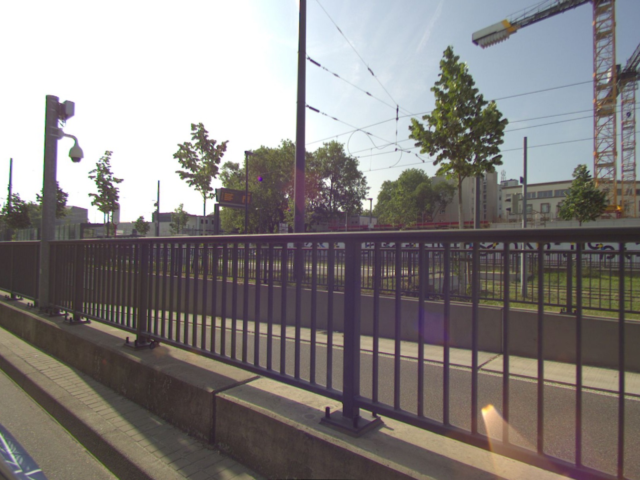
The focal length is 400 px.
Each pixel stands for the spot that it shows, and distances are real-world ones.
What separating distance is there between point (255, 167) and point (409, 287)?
2110 inches

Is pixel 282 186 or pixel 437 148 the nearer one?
pixel 437 148

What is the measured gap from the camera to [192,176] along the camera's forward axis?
1537cm

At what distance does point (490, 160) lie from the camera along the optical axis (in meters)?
8.61

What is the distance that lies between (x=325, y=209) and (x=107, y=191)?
50.0 metres

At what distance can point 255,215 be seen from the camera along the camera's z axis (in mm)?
58996

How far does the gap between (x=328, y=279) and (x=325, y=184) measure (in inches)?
2460

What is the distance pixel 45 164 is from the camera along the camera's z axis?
18.5 ft

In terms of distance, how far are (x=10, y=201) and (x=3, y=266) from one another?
116 feet

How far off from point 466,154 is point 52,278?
25.2 ft

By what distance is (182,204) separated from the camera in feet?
156

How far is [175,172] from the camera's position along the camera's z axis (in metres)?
15.0

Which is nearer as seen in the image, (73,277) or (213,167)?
(73,277)

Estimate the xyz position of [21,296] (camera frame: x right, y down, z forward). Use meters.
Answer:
(-4.83, 0.89, 6.42)

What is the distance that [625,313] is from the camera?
8.84 metres

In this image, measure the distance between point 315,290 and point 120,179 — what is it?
17.6 meters

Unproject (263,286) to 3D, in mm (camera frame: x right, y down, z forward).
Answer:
(-1565, 1241, 10906)

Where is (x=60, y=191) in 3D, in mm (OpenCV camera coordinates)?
(-18810, -3442, 28789)

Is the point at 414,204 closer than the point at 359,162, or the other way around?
the point at 414,204

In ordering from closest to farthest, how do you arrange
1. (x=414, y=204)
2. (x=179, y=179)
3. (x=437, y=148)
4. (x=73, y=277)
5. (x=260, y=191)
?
(x=73, y=277) → (x=437, y=148) → (x=179, y=179) → (x=414, y=204) → (x=260, y=191)

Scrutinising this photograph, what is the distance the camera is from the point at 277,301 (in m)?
10.6

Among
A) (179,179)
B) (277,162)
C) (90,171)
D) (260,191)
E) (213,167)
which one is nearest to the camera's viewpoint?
(179,179)

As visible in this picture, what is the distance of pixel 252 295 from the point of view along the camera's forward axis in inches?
440
